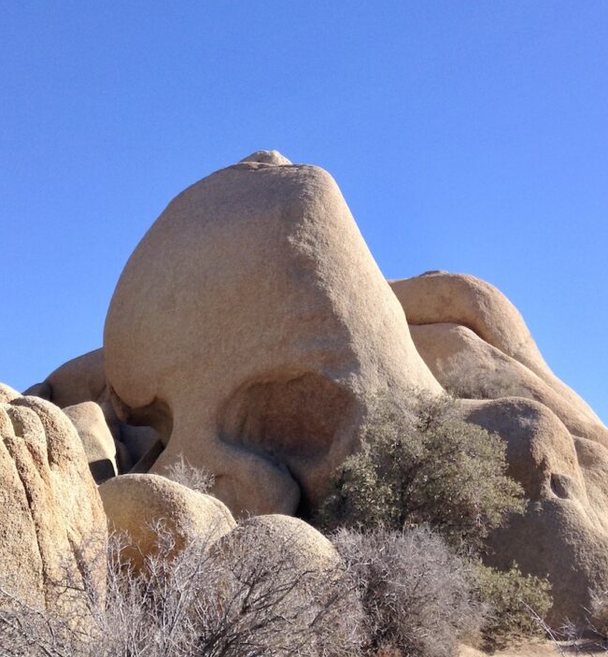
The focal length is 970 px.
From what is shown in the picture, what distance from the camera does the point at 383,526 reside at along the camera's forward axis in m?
11.6

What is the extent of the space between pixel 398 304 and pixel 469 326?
5765mm

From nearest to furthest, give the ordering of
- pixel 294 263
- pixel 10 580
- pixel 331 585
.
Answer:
1. pixel 10 580
2. pixel 331 585
3. pixel 294 263

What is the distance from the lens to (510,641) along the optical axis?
11922mm

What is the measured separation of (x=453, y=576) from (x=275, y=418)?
7032 mm

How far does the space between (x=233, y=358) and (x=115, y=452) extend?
2.79 m

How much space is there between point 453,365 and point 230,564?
597 inches

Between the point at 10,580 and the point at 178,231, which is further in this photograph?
the point at 178,231

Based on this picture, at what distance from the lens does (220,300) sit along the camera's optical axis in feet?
56.7

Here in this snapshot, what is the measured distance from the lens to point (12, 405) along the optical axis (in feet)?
23.2

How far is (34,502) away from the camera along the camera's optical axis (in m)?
6.30

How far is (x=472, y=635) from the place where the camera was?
36.4 ft

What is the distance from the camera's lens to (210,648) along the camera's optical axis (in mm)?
5823

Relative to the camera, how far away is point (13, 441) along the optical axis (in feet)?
21.2

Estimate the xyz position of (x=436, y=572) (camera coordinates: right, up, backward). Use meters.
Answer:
(1.32, -2.42, -9.80)

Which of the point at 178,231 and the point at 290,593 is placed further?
the point at 178,231

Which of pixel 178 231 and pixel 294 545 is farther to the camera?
pixel 178 231

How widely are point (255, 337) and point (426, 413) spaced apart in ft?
12.3

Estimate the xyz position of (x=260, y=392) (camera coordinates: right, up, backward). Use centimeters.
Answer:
(-76, -111, -1688)

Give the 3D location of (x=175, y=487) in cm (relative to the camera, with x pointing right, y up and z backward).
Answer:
(-123, -151, -932)

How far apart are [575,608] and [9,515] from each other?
31.6 feet

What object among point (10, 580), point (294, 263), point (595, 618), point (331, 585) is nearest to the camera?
point (10, 580)

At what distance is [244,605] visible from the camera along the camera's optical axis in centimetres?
592
